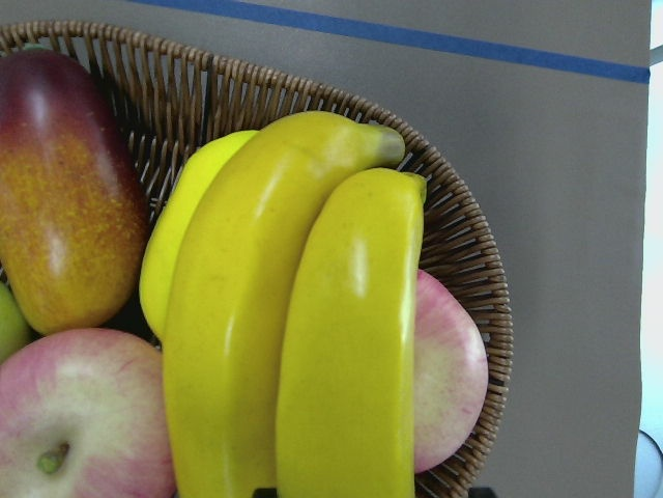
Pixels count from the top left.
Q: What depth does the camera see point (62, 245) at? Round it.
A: 18 cm
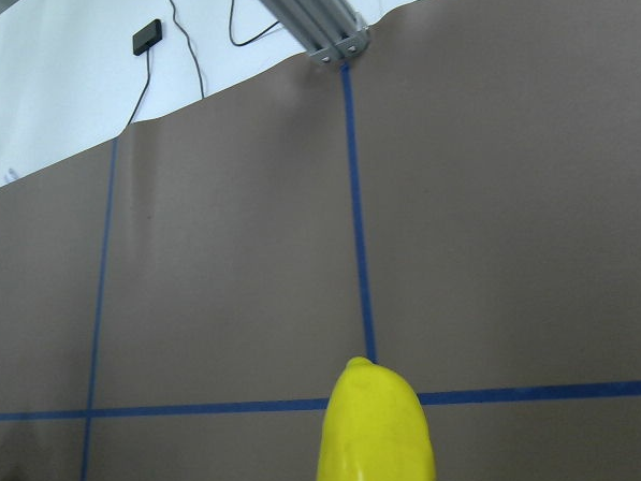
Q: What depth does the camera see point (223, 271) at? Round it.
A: 60 cm
